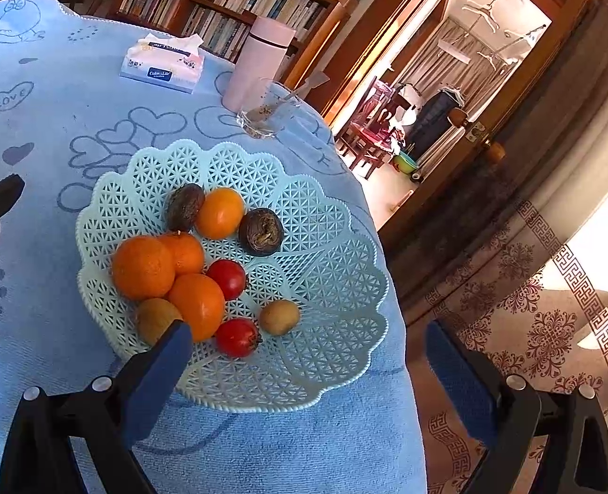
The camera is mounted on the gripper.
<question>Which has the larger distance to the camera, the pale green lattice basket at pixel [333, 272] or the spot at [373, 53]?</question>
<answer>the spot at [373, 53]</answer>
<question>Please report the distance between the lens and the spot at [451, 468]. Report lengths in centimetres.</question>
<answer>43.0 cm</answer>
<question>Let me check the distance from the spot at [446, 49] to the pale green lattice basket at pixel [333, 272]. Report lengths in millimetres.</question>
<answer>4990 mm</answer>
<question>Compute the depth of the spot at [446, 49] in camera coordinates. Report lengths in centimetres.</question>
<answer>340.1 cm</answer>
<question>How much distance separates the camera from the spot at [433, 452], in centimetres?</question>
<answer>48.7 cm</answer>
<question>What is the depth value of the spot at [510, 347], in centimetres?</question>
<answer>51.5 cm</answer>
